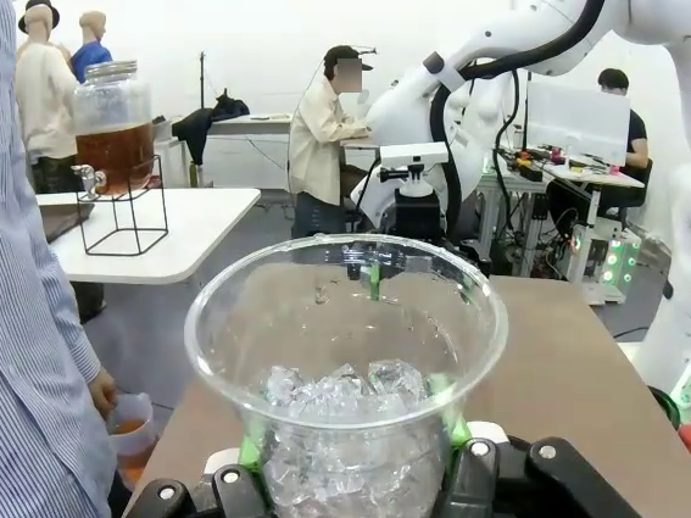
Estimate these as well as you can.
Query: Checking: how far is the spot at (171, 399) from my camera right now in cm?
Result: About 171 centimeters from the camera.
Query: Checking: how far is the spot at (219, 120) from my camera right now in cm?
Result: About 333 centimeters from the camera.
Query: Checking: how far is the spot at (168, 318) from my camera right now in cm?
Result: About 228 centimeters from the camera.
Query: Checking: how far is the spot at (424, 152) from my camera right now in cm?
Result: About 48 centimeters from the camera.
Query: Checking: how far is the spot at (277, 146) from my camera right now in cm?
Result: About 404 centimeters from the camera.
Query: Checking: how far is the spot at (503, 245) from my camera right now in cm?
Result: About 246 centimeters from the camera.
